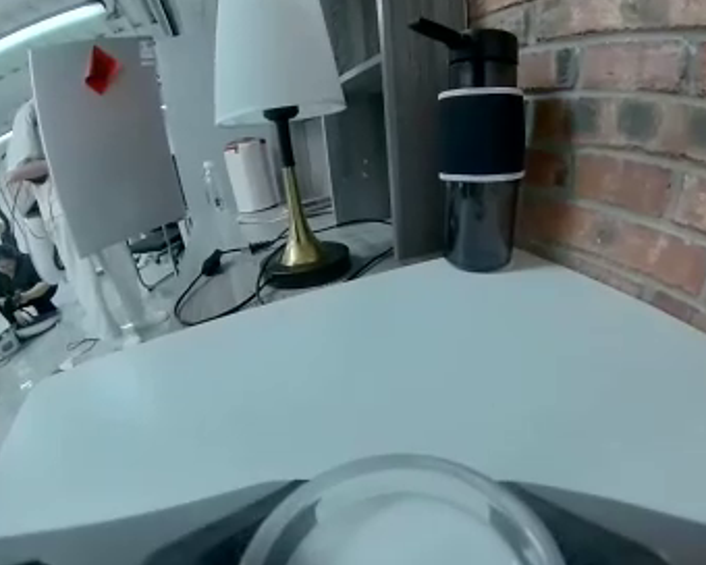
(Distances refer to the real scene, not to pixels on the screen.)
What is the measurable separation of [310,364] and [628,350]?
0.251m

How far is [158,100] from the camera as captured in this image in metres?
1.258

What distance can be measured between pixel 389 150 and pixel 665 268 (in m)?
0.346

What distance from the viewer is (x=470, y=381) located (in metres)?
0.190

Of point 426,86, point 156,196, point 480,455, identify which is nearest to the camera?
point 480,455

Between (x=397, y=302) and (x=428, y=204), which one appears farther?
(x=428, y=204)

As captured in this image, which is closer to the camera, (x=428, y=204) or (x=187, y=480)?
(x=187, y=480)

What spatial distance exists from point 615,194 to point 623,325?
0.138 metres

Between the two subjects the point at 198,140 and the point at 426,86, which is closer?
the point at 426,86

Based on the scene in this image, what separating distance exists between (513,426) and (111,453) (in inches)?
10.30

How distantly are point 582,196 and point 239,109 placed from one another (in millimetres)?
381

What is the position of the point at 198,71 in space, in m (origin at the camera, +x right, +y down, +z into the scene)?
(-0.709, -0.965, 1.276)

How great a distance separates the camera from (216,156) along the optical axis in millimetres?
1436

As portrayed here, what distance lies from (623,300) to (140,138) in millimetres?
1693

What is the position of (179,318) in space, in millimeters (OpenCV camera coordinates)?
(-219, 41, 376)

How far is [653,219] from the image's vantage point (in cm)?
22.1

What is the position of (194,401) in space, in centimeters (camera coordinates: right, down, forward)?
(-11.7, 8.3, 20.8)

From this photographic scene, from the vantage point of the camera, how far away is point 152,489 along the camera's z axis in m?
0.143

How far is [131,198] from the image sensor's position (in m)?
1.261

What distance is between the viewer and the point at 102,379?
0.249 m

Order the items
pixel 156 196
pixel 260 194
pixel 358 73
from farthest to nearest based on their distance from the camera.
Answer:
1. pixel 156 196
2. pixel 260 194
3. pixel 358 73

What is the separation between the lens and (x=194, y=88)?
4.250ft

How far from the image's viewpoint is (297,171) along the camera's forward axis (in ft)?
3.933
